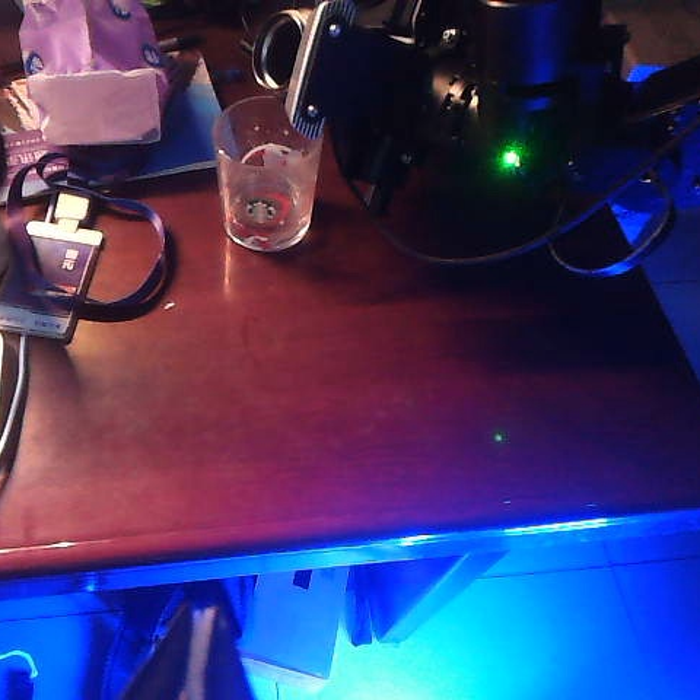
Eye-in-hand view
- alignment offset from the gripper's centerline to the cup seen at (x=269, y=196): right by 0.3 inches, down by 2.1 inches
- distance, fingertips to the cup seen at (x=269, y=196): 16.3 inches
